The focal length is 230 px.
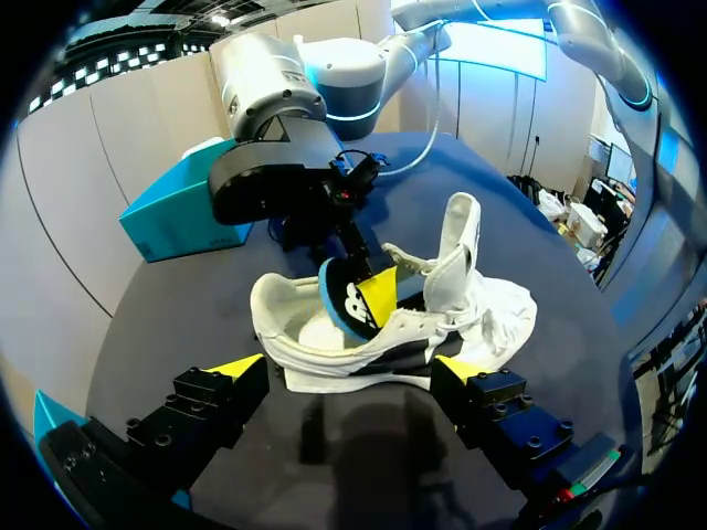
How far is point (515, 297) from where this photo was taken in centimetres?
19.2

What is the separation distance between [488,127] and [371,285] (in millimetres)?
2326

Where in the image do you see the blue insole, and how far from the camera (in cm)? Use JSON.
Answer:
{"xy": [339, 298], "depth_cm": 16.5}

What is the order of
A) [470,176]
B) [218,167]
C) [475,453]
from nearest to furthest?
[218,167]
[475,453]
[470,176]

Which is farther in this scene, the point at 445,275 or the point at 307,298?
the point at 307,298

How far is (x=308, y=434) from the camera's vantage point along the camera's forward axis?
0.184 metres

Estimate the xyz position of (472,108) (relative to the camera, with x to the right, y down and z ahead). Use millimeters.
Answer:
(1078, -1445, 1498)

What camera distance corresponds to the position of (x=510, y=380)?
61 mm

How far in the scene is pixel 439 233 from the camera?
366 mm

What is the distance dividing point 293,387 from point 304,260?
0.642ft

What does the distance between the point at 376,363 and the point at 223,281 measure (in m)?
0.290

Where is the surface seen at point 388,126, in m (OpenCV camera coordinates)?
(0.339, -1.321, 1.823)

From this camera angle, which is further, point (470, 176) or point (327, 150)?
point (470, 176)

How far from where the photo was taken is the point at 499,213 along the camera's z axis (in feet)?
1.302

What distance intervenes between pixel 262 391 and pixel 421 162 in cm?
64.9

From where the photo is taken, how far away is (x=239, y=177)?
11.7 centimetres

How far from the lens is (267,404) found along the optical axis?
20.7cm

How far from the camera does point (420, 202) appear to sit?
1.434ft
